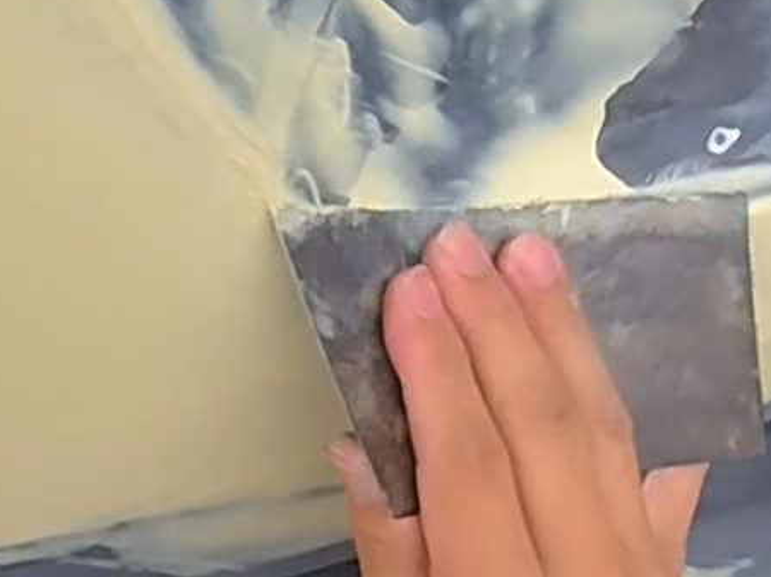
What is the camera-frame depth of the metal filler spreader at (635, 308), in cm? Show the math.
Edge pixels: (324, 354), (760, 357)
True size across the line of sight ≈ 11.3 cm
Size in pixels = √((760 - 324)² + (357 - 354)²) = 436 px
Focal length ≈ 1110 px
Distance = focal length · true size / size in pixels = 1110 · 11.3 / 436 = 28.8 cm
